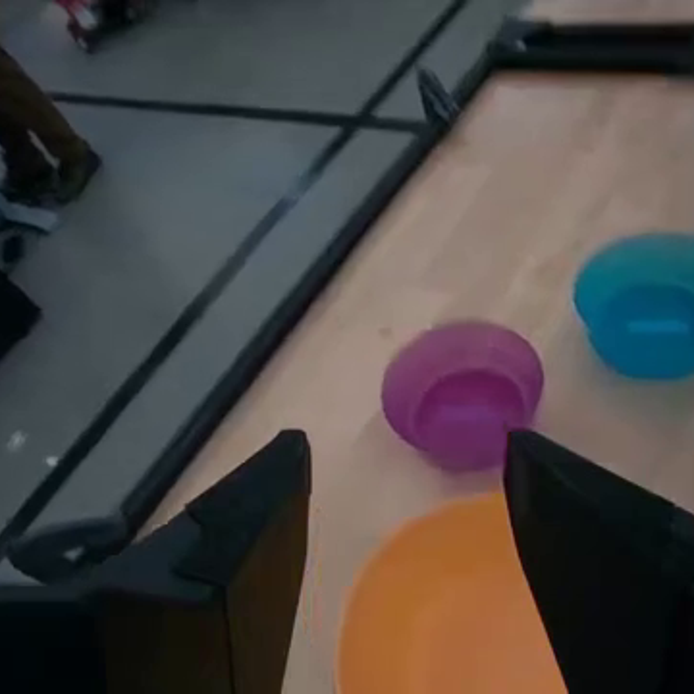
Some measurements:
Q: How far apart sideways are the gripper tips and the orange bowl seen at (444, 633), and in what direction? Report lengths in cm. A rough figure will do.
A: Right: 4 cm
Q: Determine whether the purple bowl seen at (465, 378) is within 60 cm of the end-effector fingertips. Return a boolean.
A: True
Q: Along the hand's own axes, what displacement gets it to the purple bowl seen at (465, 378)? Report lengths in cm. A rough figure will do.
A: Right: 8 cm; down: 14 cm; forward: 37 cm
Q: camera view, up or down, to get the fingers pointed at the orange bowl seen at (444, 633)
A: Down
